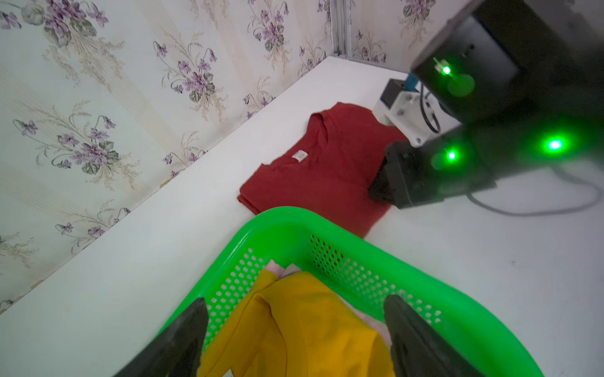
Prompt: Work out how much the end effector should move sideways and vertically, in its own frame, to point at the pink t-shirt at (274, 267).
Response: left: 3.0 centimetres, down: 11.6 centimetres

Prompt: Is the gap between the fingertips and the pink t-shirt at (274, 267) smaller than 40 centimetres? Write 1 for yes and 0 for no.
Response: 1

